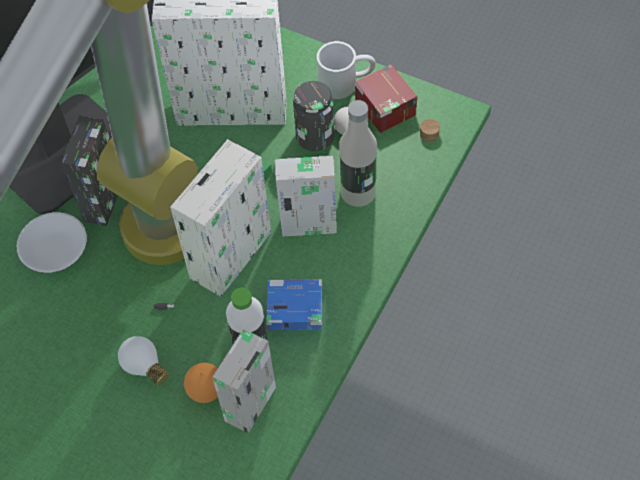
Input: Compute the depth of the mug at (345, 66) in camera coordinates.
Output: about 2.00 m
Input: Pixel (502, 361) farther than pixel (385, 241) by?
Output: about 0.88 m
Input: How far does the box at (223, 217) lie from the point of view of this shot?
Output: about 1.64 m
